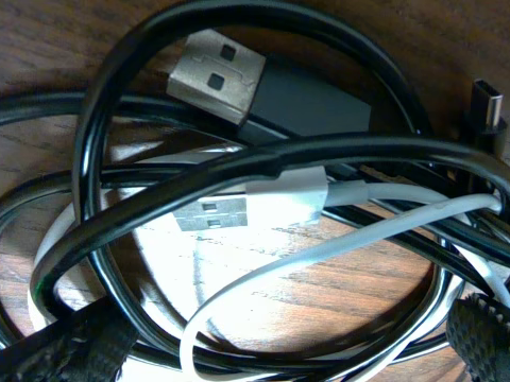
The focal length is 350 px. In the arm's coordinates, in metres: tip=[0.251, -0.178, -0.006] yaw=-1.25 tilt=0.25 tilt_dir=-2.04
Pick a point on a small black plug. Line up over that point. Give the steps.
Small black plug: pixel (489, 111)
Where the gripper would land: (285, 284)
Error right in the picture: about 0.042 m
Error up in the picture: about 0.054 m
Picture right, in the arm's axes = (cos(yaw), sin(yaw)) = (cos(-1.25), sin(-1.25)) = (0.315, -0.949)
Picture up, in the arm's axes = (-sin(yaw), cos(yaw)) = (0.949, 0.315)
Move = error right * picture right + error up * picture up = 0.042 * (0.315, -0.949) + 0.054 * (0.949, 0.315) = (0.064, -0.023) m
New position = tip + move = (0.251, -0.178) + (0.064, -0.023) = (0.315, -0.201) m
Length of the move = sqrt(0.064^2 + (-0.023)^2) = 0.068 m
Lined up before the move (within 0.02 m)? 0.068 >= 0.02, so no
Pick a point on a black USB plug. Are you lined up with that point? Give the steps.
Black USB plug: pixel (239, 86)
Where the gripper would land: (285, 284)
Error right in the picture: about -0.008 m
Error up in the picture: about 0.061 m
Picture right, in the arm's axes = (cos(yaw), sin(yaw)) = (cos(-1.25), sin(-1.25)) = (0.315, -0.949)
Picture up, in the arm's axes = (-sin(yaw), cos(yaw)) = (0.949, 0.315)
Move = error right * picture right + error up * picture up = -0.008 * (0.315, -0.949) + 0.061 * (0.949, 0.315) = (0.055, 0.027) m
New position = tip + move = (0.251, -0.178) + (0.055, 0.027) = (0.306, -0.151) m
Length of the move = sqrt(0.055^2 + 0.027^2) = 0.061 m
Lined up (within 0.02 m)? 0.061 >= 0.02, so no
